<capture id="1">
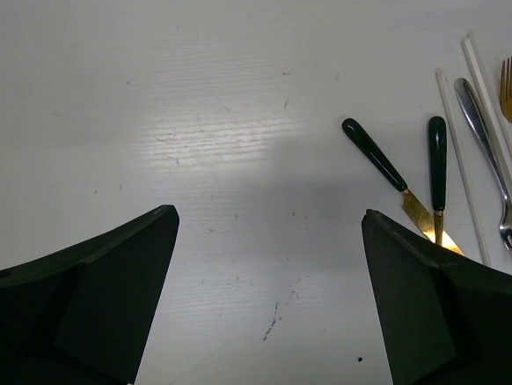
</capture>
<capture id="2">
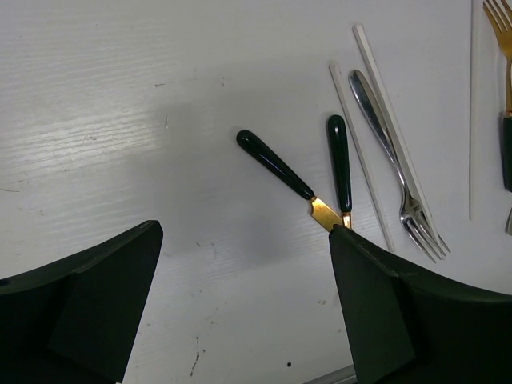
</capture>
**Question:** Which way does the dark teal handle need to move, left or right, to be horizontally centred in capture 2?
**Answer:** left

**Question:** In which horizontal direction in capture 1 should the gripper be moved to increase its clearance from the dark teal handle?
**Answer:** left

